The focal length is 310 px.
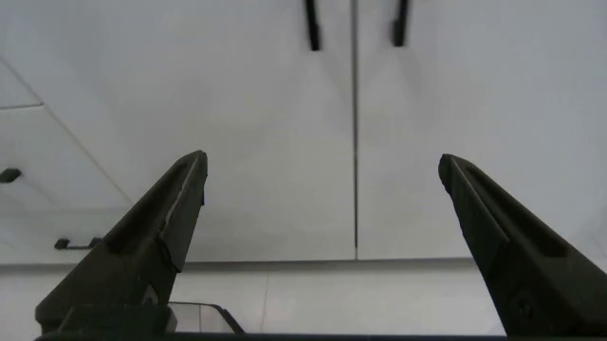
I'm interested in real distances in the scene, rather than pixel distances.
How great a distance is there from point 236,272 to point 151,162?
0.412 metres

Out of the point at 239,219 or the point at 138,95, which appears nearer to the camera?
the point at 138,95

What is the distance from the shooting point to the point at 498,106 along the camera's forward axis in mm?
348

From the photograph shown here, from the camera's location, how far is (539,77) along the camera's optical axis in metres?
0.320

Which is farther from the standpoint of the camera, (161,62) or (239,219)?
(239,219)

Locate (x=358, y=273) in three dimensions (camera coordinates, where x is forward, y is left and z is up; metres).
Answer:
(0.718, -0.134, -0.238)

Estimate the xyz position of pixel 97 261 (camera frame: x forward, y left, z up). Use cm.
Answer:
(7.2, 4.8, -2.1)

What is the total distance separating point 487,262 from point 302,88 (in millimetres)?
293

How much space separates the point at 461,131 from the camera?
37.6 centimetres

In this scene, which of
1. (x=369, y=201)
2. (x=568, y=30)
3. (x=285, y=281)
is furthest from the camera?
(x=285, y=281)

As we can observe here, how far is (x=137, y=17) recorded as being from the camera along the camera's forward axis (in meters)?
0.311

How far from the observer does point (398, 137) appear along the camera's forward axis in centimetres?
39.3

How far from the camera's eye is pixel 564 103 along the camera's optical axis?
0.340m

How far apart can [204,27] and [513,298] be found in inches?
13.06

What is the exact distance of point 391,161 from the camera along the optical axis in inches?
16.62

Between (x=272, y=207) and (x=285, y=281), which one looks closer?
(x=272, y=207)

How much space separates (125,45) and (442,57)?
0.333m

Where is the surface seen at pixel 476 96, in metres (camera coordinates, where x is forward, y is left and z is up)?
(0.342, -0.195, 0.083)

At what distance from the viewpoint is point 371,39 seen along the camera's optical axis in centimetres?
30.7

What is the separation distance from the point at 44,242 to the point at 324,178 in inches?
25.61

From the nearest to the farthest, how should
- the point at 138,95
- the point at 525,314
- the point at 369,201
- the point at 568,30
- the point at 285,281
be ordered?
the point at 525,314 < the point at 568,30 < the point at 138,95 < the point at 369,201 < the point at 285,281

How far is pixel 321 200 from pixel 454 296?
40.0cm

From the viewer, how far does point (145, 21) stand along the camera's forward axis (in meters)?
0.312
